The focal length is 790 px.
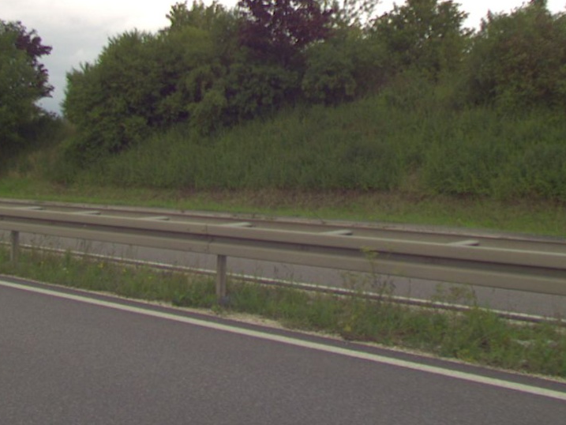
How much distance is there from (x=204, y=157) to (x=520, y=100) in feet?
45.8

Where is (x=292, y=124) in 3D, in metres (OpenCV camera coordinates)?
(0.39, -3.89, 35.36)

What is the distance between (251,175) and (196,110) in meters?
5.60

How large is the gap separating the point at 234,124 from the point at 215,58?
3307mm

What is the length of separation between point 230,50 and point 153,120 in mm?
5826

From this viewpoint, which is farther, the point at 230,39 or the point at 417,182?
the point at 230,39

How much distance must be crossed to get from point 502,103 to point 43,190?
23.1 metres

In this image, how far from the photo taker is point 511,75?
94.2 feet

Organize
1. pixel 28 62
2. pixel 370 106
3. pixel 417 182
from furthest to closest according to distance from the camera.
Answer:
pixel 28 62 > pixel 370 106 > pixel 417 182

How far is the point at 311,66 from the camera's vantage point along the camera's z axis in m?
35.4

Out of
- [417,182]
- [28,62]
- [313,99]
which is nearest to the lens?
[417,182]

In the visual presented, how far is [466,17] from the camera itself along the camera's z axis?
39.6 metres

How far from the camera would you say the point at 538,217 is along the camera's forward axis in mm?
23383

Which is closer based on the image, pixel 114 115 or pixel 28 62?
pixel 114 115

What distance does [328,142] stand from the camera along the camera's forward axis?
31.8 metres

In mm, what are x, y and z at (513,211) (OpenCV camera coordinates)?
(6940, -68, 24293)

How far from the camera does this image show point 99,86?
3814cm

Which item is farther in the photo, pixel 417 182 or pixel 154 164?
pixel 154 164

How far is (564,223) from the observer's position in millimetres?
22882

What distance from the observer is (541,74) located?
96.6 feet

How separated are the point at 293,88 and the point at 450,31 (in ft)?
30.3

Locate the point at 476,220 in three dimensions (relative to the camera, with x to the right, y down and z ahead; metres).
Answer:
(5.90, 0.19, 24.55)

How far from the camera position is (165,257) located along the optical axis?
1188 centimetres
